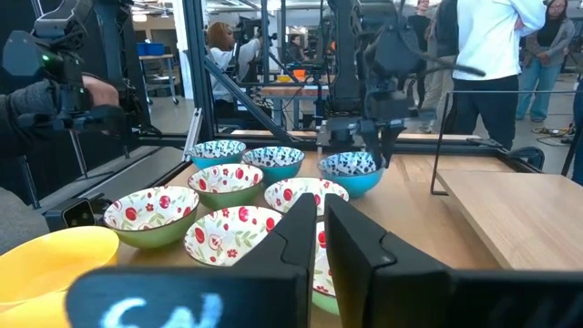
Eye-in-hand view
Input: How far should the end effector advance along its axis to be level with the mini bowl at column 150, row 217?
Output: Approximately 27.6 centimeters
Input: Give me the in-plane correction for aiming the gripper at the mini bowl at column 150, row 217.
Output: Left: 21.4 centimeters, down: 16.7 centimeters
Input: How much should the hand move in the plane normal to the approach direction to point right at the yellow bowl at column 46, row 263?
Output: Left: 28.9 centimeters, down: 16.8 centimeters
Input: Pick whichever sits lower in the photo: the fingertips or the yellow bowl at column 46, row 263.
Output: The yellow bowl at column 46, row 263
